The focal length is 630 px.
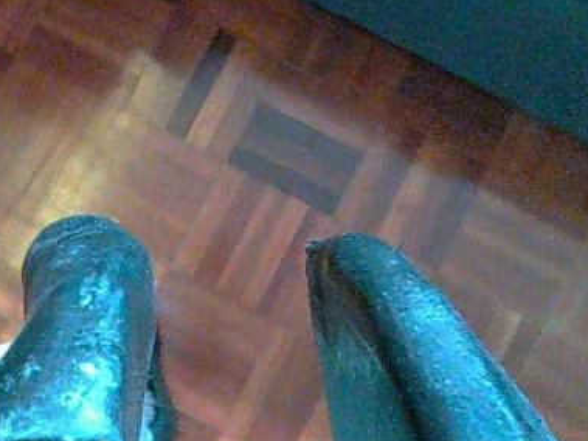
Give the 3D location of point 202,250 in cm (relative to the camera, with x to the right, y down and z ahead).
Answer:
(-9.6, 3.1, 64.4)

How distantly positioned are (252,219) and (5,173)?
10.26 inches

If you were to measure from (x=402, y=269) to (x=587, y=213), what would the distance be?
69.5 cm

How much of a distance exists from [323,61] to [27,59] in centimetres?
31.0

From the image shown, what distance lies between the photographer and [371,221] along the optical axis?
0.67 m

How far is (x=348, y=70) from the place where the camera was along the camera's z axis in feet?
2.19

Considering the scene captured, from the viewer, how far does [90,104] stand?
62.7 cm

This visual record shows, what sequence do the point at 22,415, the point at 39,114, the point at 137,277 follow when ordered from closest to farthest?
the point at 22,415
the point at 137,277
the point at 39,114

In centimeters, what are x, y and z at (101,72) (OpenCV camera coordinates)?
(-20.1, -15.5, 62.9)

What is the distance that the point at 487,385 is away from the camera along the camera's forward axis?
63 mm

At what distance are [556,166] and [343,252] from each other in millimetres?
676

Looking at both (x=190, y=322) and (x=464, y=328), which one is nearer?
(x=464, y=328)

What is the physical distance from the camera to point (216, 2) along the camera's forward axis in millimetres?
646

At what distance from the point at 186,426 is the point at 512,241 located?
0.40 meters

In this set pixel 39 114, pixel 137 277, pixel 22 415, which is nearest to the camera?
pixel 22 415

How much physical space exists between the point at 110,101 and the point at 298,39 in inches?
8.17

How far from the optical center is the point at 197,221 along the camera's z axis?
0.64 meters

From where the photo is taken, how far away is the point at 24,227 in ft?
2.02

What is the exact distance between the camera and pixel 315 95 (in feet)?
2.18

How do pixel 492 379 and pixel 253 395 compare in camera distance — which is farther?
pixel 253 395

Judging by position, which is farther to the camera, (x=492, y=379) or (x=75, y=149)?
(x=75, y=149)

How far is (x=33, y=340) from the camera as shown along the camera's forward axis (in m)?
0.06

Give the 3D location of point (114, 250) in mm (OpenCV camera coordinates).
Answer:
(-24, 4, 81)
